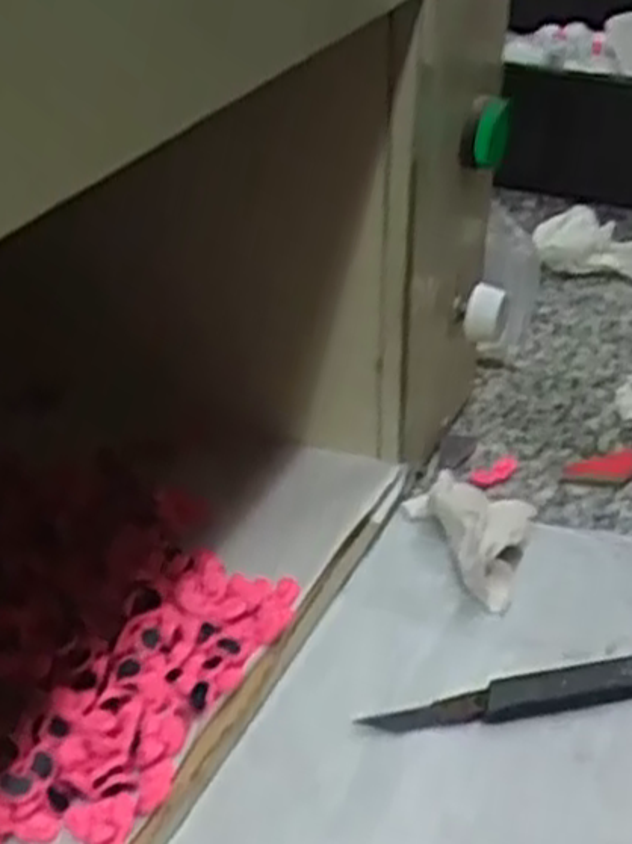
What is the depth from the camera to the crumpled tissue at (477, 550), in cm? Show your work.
Edges: (411, 497), (503, 610)
Real span parallel to the image plane ~ 5.9 cm
Apparent span = sqrt((503 - 411)**2 + (610 - 497)**2) = 146 px
Focal length ~ 1140 px
Distance from the camera = focal length * real span / apparent span = 1140 * 5.9 / 146 = 46.1 cm
